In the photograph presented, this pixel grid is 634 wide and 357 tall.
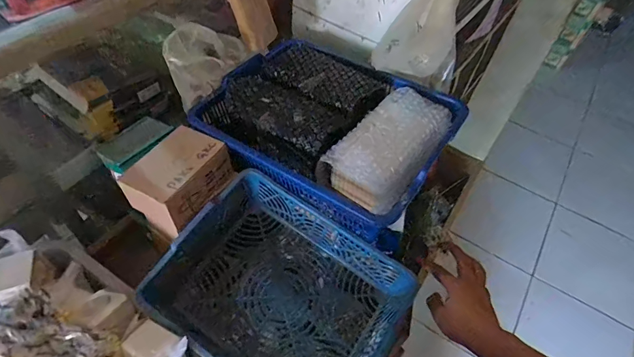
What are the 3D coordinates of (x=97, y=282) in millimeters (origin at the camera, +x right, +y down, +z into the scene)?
(-298, 141, 530)

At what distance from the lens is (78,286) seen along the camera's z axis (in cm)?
52.0

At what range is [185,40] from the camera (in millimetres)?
573

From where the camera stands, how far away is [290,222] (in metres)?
0.594

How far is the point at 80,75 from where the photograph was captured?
0.562m

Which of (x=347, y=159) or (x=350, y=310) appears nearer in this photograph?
(x=347, y=159)

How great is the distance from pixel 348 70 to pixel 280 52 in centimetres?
11.7

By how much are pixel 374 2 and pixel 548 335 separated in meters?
1.452

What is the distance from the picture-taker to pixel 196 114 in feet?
1.875

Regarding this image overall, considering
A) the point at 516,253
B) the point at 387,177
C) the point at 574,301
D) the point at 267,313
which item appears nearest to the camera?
the point at 387,177

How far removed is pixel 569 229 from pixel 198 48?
5.367 ft

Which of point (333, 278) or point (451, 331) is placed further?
point (333, 278)

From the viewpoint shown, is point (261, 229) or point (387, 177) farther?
point (261, 229)

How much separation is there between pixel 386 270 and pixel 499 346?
15.7 cm

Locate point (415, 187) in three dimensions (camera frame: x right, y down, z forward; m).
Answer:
(0.119, 0.011, 0.473)

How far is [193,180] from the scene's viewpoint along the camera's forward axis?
49.8cm

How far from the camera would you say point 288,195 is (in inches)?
21.80

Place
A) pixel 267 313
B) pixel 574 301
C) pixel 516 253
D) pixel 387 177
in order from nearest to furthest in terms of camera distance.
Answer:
pixel 387 177 → pixel 267 313 → pixel 574 301 → pixel 516 253

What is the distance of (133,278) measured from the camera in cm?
58.0

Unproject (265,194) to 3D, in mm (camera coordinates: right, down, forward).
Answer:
(-77, 24, 579)

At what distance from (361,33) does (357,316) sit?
47.2 cm

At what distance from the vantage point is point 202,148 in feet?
1.708

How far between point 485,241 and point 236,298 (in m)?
1.236
